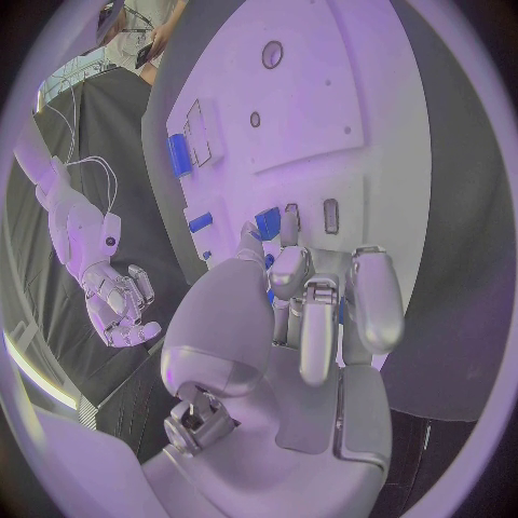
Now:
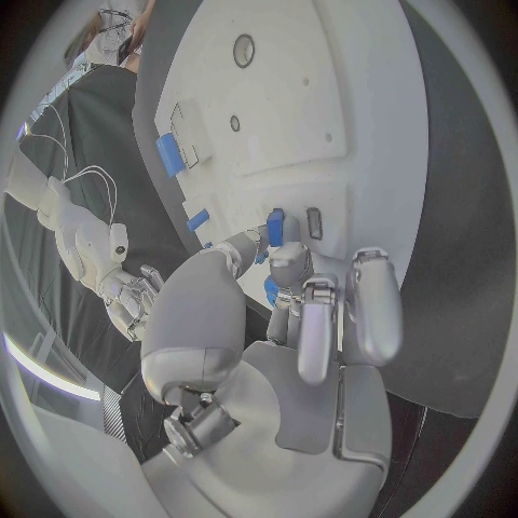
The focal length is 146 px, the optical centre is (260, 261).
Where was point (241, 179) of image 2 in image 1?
[253, 178]
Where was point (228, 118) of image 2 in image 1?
[249, 114]
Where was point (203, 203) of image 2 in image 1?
[207, 205]
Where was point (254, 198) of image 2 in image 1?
[266, 196]
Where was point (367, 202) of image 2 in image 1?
[381, 192]
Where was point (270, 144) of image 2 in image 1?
[290, 137]
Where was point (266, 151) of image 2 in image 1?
[284, 145]
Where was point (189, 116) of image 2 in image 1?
[207, 112]
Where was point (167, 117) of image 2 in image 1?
[183, 115]
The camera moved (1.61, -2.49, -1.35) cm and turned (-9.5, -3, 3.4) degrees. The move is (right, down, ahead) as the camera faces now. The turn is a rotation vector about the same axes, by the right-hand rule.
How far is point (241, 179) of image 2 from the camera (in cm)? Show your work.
Match in image 1: (253, 178)
Lens distortion: too large to triangulate
Depth ≈ 15.0 cm
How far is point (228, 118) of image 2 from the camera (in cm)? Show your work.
Match in image 1: (249, 114)
Lens distortion: too large to triangulate
Depth ≈ 10.9 cm
